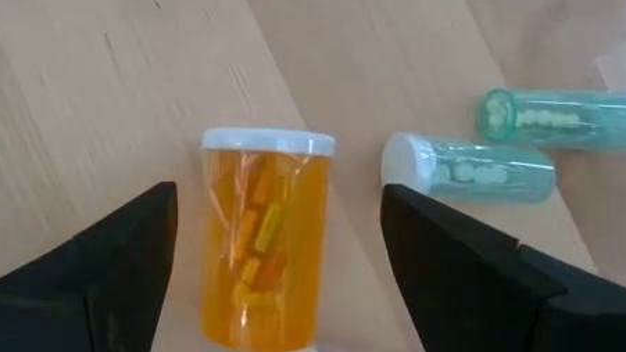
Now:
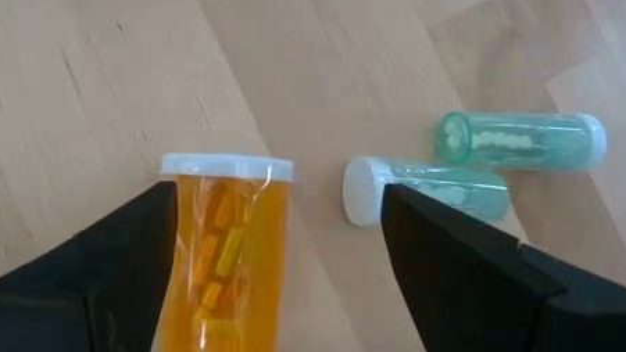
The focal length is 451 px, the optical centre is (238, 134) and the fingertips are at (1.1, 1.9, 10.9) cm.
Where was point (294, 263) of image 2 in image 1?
[333, 240]
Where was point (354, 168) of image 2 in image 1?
[394, 145]
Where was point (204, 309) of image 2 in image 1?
[244, 284]
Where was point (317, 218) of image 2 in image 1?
[356, 194]
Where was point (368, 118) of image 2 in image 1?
[407, 94]
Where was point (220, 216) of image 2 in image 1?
[259, 192]
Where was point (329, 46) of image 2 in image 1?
[367, 21]
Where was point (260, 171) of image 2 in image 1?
[301, 146]
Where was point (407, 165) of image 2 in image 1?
[448, 143]
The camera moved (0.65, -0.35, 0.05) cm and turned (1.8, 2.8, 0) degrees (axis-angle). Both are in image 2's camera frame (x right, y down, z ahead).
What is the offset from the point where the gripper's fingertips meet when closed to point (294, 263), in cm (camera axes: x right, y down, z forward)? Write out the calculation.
Same point in image 1: (333, 240)
Lens distortion: small
With the camera's turn undone = (333, 240) rotated by (-1.8, -2.8, 0) degrees = (311, 254)
Parallax in x = 311 − 294 = 17 px
Pixels from centre = 311 − 238 = 73 px
Depth = (focal length × move right − pixels from centre × move ahead) ÷ parallax = (451 × 0.65 − 73 × 0.05) ÷ 17 = (293.15 − 3.65) ÷ 17 = 289.5 ÷ 17 = 17.0 cm
Right of the camera = (x − centre x) × depth ÷ focal length = (294 − 238) × 17.0 ÷ 451 = 2.1 cm
Down from the camera = (y − centre y) × depth ÷ focal length = (263 − 134) × 17.0 ÷ 451 = 4.9 cm
Offset = (right, down, depth) − fingertips = (2.1, 4.9, 17.0) − (1.1, 1.9, 10.9) = (1.0, 3.0, 6.1) cm
Between the fingers? no
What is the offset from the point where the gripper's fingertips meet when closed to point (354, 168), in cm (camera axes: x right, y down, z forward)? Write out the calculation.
Same point in image 1: (394, 145)
Lens distortion: small
With the camera's turn undone = (394, 145) rotated by (-1.8, -2.8, 0) degrees = (370, 159)
Parallax in x = 370 − 354 = 16 px
Pixels from centre = 370 − 238 = 132 px
Depth = (focal length × move right − pixels from centre × move ahead) ÷ parallax = (451 × 0.65 − 132 × 0.05) ÷ 16 = (293.15 − 6.6) ÷ 16 = 286.55 ÷ 16 = 17.9 cm
Right of the camera = (x − centre x) × depth ÷ focal length = (354 − 238) × 17.9 ÷ 451 = 4.6 cm
Down from the camera = (y − centre y) × depth ÷ focal length = (168 − 134) × 17.9 ÷ 451 = 1.3 cm
Offset = (right, down, depth) − fingertips = (4.6, 1.3, 17.9) − (1.1, 1.9, 10.9) = (3.5, -0.6, 7.0) cm
Between the fingers? no
